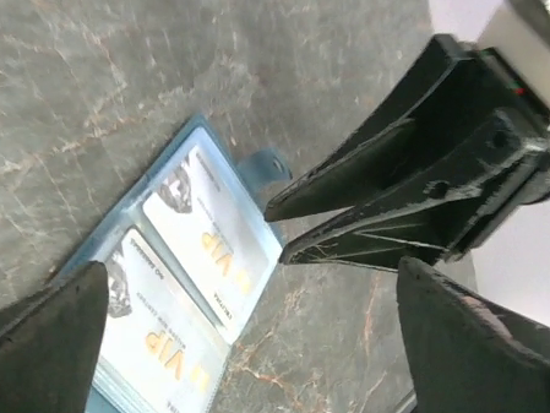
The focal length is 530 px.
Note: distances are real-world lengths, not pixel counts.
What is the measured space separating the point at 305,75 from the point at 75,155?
0.222 meters

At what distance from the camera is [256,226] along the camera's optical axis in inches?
12.14

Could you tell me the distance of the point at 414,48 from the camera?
634 millimetres

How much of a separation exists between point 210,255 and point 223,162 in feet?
0.175

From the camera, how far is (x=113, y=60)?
251mm

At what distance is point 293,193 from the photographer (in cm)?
26.6

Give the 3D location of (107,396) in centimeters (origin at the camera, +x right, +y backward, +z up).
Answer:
(-6.7, -20.8, -7.6)

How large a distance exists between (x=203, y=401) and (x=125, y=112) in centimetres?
14.2

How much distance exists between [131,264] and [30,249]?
0.136ft

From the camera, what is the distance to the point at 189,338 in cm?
24.7

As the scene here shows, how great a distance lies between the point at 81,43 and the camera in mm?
237

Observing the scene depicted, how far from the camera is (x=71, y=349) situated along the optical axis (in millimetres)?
118

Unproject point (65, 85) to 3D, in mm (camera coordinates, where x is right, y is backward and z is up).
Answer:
(-91, -227, 53)

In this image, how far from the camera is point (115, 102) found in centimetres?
24.9

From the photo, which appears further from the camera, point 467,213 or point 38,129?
point 467,213

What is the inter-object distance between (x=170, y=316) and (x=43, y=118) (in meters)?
0.102

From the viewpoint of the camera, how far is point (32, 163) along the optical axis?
0.209m

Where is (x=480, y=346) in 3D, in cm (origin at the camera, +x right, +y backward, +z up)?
(3.6, -9.5, -2.5)

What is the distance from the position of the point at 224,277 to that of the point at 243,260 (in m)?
0.019

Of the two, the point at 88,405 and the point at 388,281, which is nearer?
the point at 88,405

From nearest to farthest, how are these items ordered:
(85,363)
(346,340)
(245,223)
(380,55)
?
1. (85,363)
2. (245,223)
3. (346,340)
4. (380,55)

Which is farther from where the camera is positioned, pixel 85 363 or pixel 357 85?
pixel 357 85

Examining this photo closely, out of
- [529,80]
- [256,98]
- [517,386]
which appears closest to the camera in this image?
[517,386]
